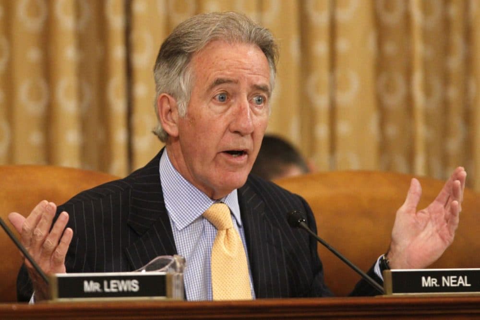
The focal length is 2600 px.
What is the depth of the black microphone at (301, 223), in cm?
354.4
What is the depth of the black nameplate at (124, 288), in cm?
333.9
